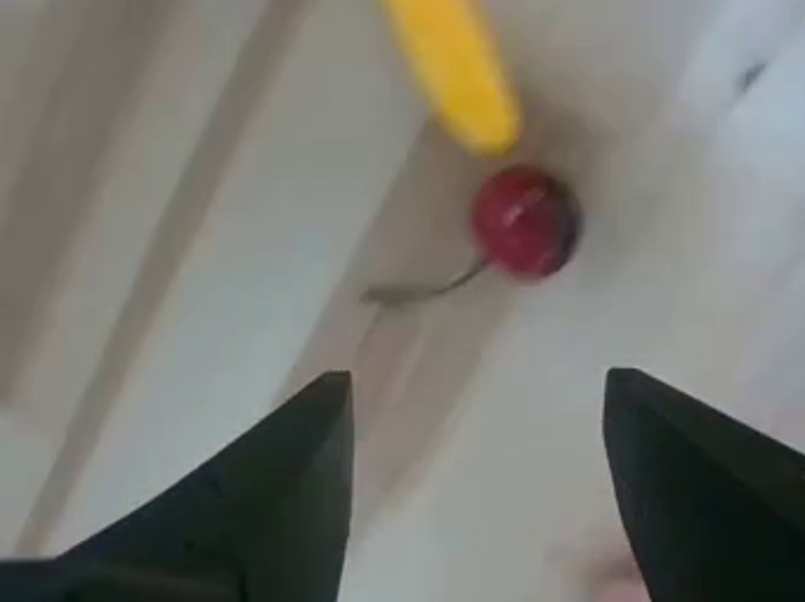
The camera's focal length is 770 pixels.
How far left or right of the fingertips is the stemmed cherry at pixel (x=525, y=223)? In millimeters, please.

13 mm right

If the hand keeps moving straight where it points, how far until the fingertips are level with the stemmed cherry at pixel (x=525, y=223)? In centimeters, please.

about 5.4 cm

